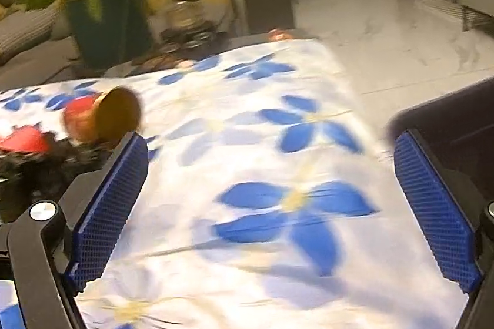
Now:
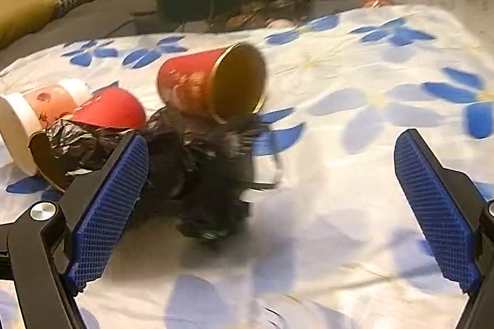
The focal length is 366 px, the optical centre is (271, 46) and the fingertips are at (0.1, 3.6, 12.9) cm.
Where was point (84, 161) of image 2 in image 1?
out of view
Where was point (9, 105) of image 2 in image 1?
out of view
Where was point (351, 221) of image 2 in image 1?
[169, 212]
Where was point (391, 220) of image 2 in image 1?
[195, 211]
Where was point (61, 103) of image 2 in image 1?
out of view
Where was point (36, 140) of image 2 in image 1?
out of view
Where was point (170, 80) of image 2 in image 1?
[69, 118]
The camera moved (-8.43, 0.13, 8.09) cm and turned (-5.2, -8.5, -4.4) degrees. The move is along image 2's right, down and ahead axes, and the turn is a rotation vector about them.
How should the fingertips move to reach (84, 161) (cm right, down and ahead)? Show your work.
In image 1: out of view, so can't triangulate
Estimated depth ≈ 16.8 cm
Right of the camera ≈ -9.8 cm
Down from the camera ≈ 6.1 cm
From the fingertips = (right, down, depth) − fingertips = (-9.8, 6.1, 16.8) − (0.1, 3.6, 12.9) = (-9.9, 2.5, 3.9) cm
If I closed now, would that point be between the fingertips? no
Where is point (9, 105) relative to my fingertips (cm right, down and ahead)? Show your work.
In image 1: out of view, so can't triangulate
Estimated depth ≈ 21.6 cm
Right of the camera ≈ -19.3 cm
Down from the camera ≈ 4.4 cm
From the fingertips = (right, down, depth) − fingertips = (-19.3, 4.4, 21.6) − (0.1, 3.6, 12.9) = (-19.4, 0.8, 8.7) cm
If I closed now, would that point be between the fingertips? no
